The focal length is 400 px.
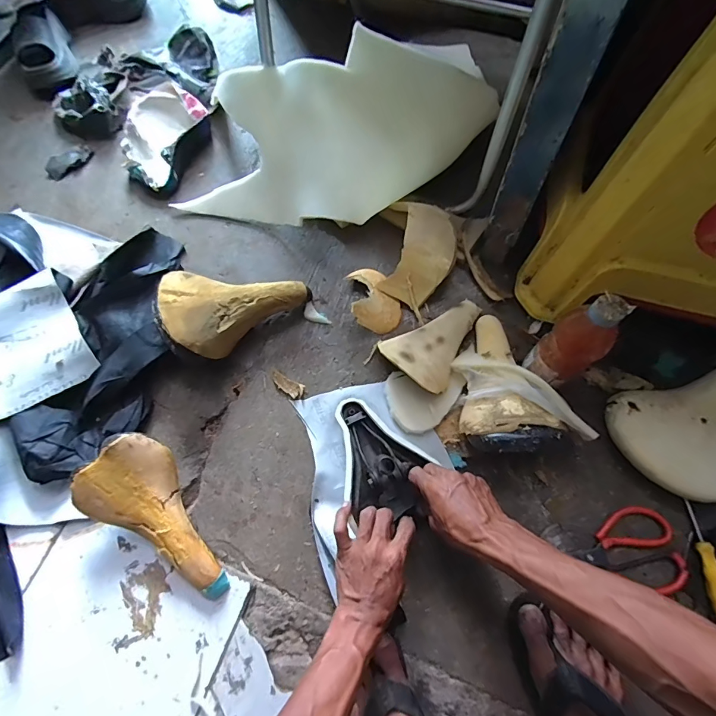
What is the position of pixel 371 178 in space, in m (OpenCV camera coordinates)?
(0.023, -0.299, 0.670)

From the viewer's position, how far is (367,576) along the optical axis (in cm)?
47.7

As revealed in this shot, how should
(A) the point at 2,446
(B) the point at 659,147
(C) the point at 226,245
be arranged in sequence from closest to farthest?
(B) the point at 659,147, (A) the point at 2,446, (C) the point at 226,245

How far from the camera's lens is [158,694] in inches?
20.34

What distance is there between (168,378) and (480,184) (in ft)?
1.998

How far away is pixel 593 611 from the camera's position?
14.04 inches

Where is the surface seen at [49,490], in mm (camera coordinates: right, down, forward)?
(-465, 199, 606)

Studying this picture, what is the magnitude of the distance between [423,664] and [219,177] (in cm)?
89.1

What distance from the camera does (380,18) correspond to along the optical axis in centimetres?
89.9

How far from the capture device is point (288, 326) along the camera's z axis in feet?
2.284

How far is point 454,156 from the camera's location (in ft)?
2.318

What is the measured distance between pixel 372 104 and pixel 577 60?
0.319 m

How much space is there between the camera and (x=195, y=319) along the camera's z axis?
1.992 ft

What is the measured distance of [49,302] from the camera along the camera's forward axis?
663 millimetres

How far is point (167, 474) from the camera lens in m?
0.565

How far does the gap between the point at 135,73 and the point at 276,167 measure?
0.498 metres

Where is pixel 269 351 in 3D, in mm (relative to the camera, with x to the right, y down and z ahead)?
(-150, -11, 683)

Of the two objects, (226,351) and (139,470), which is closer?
(139,470)

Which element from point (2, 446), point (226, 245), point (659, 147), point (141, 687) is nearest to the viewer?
point (659, 147)

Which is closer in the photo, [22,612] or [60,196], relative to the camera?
[22,612]

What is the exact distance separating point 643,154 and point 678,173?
3.8cm

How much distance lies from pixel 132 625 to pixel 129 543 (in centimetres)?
10.5

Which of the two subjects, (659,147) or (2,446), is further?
(2,446)
